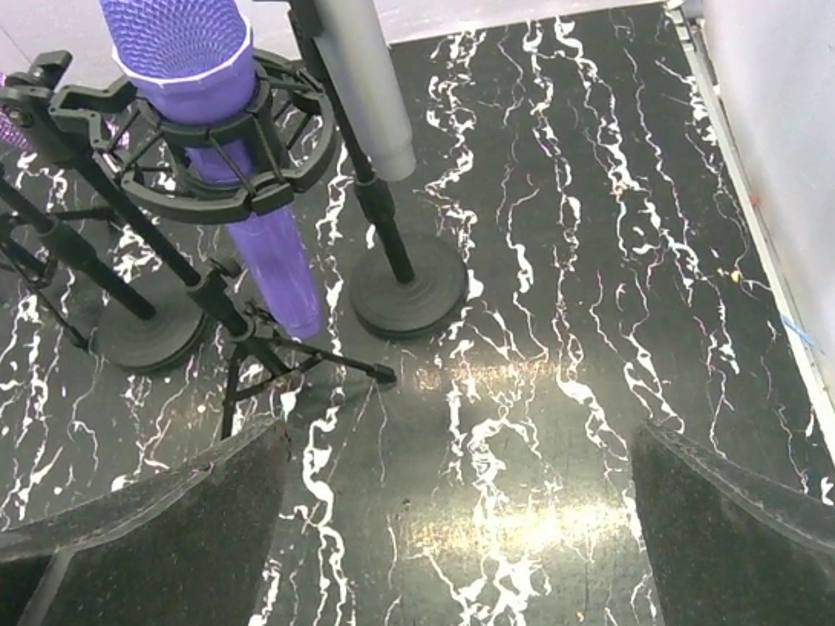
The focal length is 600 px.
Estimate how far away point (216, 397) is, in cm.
53.1
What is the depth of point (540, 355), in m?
0.509
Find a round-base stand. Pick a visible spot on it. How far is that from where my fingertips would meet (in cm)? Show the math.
Where the fingertips would meet: pixel (457, 432), depth ≈ 14.9 cm
Round-base stand: pixel (396, 311), depth ≈ 52.9 cm
Forward = object depth - fingertip depth = 52.9 - 14.9 = 38.0 cm
Right of the fingertips ≈ -5.8 cm
Down from the fingertips ≈ -5.5 cm
Distance = √(forward² + right² + down²) = √(38.0² + (-5.8)² + (-5.5)²) = 38.8 cm
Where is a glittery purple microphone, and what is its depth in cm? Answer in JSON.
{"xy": [181, 35], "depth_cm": 20.2}
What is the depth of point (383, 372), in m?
0.504
